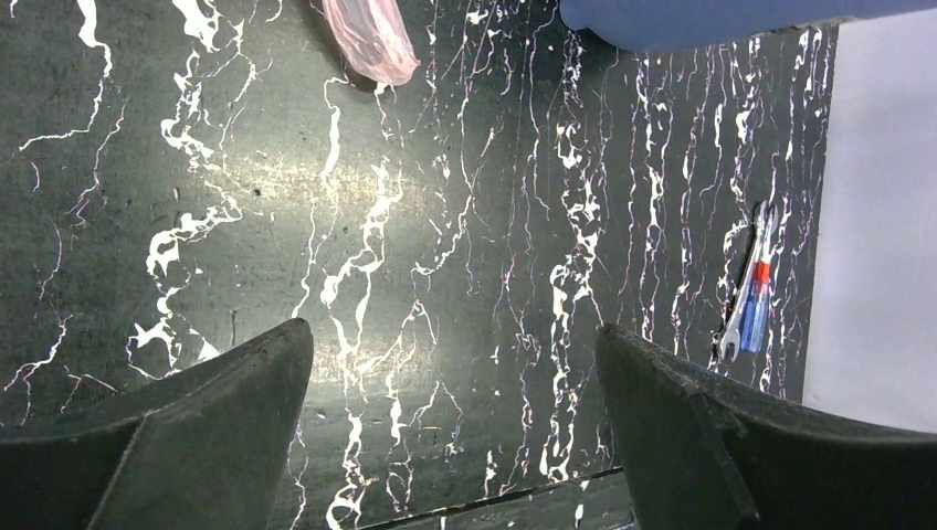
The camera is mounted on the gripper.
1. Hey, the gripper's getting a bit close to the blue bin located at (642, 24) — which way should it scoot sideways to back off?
left
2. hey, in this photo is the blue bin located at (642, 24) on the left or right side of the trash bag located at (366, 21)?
right
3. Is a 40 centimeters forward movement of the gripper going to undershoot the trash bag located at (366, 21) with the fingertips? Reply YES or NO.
NO
